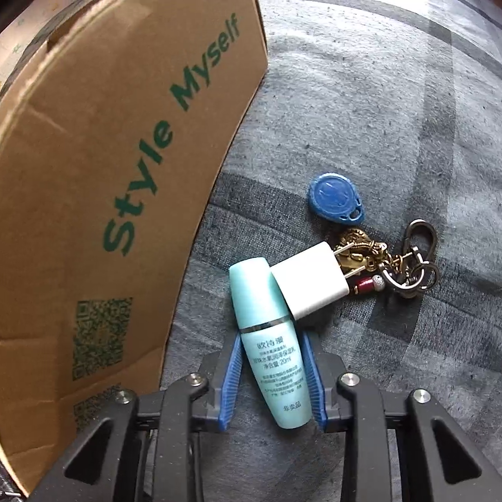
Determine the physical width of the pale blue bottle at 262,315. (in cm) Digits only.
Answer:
2.5
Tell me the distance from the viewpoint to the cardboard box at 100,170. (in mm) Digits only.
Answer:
52
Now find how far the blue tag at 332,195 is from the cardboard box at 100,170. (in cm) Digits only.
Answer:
10.6
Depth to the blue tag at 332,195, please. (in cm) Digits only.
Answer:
11.9
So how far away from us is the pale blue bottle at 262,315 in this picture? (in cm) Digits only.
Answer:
10.7
